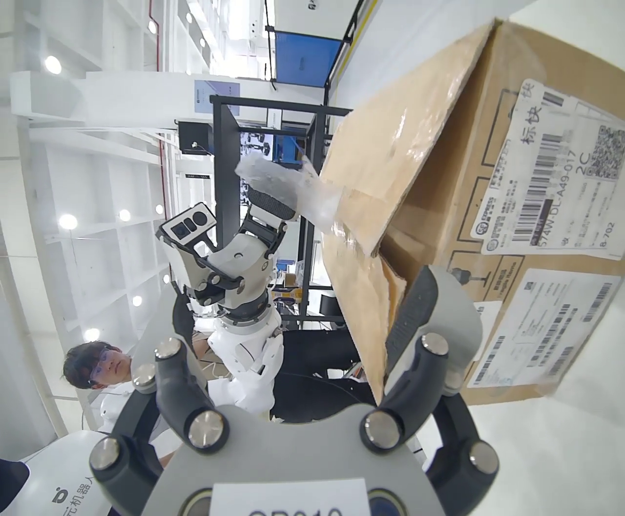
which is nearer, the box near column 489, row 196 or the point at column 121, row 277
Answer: the box near column 489, row 196
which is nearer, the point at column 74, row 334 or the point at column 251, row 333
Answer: the point at column 251, row 333
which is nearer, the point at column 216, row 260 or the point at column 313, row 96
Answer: the point at column 216, row 260
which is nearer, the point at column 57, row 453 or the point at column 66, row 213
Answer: the point at column 57, row 453
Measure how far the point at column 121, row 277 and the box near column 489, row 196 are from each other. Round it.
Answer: 18 ft
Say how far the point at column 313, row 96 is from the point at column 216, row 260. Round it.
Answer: 15 ft
